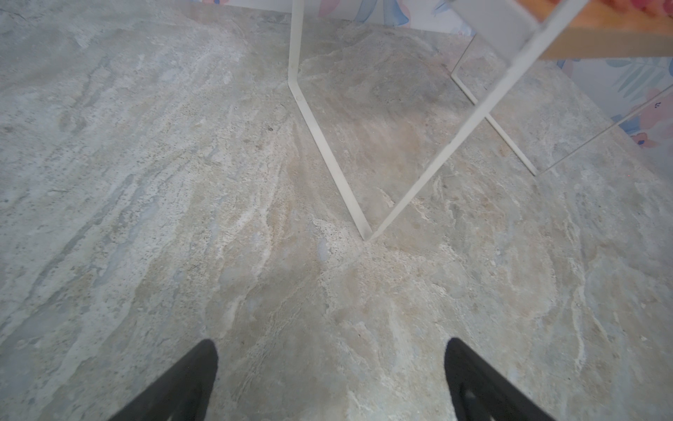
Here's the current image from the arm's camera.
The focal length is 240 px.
By my estimate, the spot at [401, 203] is 16.0 cm from the camera.
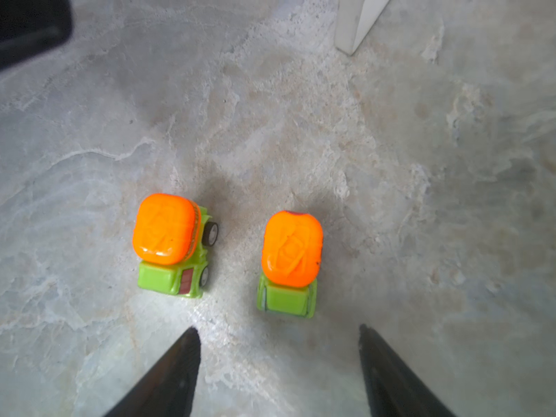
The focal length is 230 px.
By my estimate, the spot at [70, 180] is 15.1 cm from the camera.
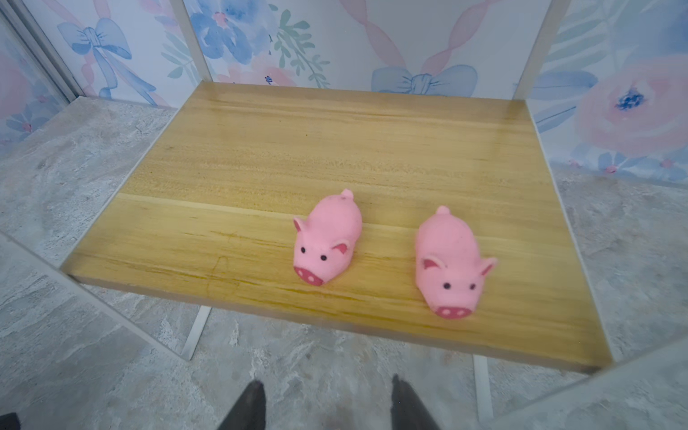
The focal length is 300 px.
By my estimate, the spot at [417, 83] is 44.8 cm from the camera.
